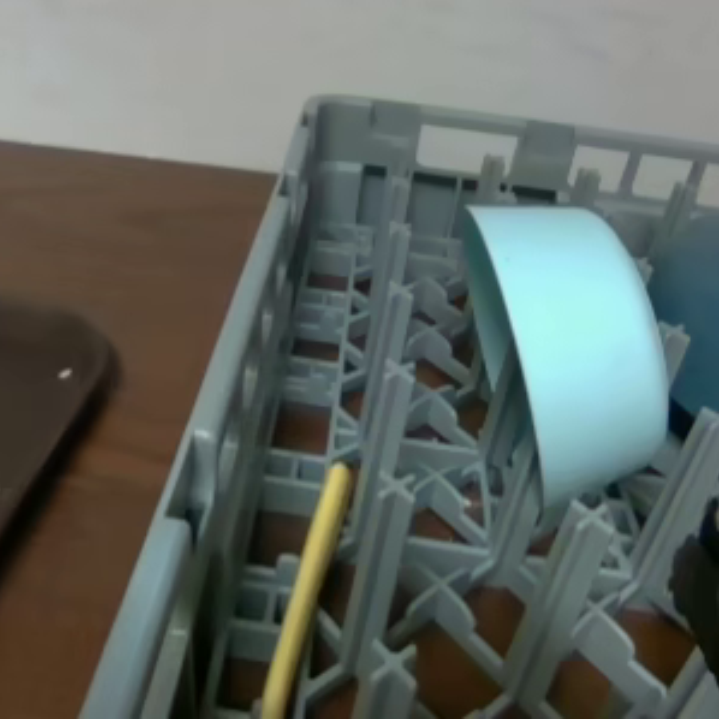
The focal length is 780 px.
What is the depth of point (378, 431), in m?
0.262
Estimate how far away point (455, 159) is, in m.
0.525
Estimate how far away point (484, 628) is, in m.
0.279
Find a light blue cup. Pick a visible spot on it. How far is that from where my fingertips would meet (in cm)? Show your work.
Where the fingertips would meet: at (291, 569), depth ≈ 9.5 cm
Light blue cup: at (559, 294), depth ≈ 25.1 cm
Ahead = object depth - fingertip depth = 25.1 - 9.5 = 15.6 cm
Right of the fingertips ≈ 8.6 cm
Down from the fingertips ≈ -3.1 cm
Distance = √(ahead² + right² + down²) = √(15.6² + 8.6² + (-3.1)²) = 18.1 cm
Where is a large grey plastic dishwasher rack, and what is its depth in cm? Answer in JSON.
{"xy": [352, 284], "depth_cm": 45.7}
